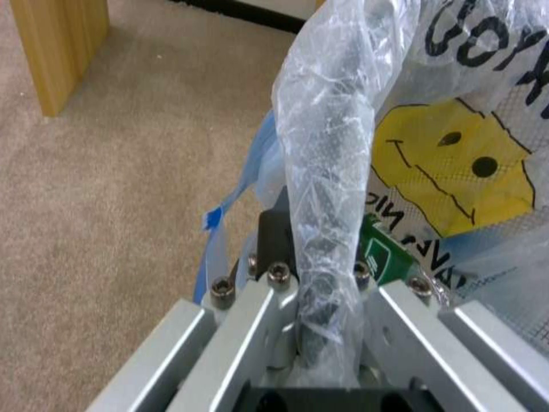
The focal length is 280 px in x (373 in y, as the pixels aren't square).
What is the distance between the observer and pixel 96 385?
0.356 meters

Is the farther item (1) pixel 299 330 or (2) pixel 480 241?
(2) pixel 480 241

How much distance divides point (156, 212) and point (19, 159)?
26.2cm

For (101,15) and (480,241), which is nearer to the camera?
(480,241)

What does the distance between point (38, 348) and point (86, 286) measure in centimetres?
7.9

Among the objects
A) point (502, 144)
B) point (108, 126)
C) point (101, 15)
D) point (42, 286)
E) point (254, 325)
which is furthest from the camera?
point (101, 15)

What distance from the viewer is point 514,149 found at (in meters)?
0.170

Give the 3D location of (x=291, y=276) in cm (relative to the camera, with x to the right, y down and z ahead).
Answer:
(0.6, 1.9, 10.2)

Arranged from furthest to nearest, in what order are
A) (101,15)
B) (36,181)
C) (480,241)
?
(101,15) > (36,181) > (480,241)

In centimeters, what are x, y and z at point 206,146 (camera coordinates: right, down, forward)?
(-16.2, -10.3, 65.7)

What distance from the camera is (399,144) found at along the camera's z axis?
20.0 centimetres

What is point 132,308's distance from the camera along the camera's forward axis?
420 mm

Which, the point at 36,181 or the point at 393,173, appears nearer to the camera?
the point at 393,173

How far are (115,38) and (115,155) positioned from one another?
1.327 feet

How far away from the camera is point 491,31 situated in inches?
5.65

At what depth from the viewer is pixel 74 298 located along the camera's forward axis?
16.01 inches

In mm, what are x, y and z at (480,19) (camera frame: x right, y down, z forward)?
(104, -70, 142)

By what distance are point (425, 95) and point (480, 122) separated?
0.123 feet

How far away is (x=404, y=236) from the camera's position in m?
0.248

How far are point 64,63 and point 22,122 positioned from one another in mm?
126

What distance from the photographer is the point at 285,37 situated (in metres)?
1.124

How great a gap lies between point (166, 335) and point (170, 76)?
31.74 inches

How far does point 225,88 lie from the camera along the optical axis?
809mm
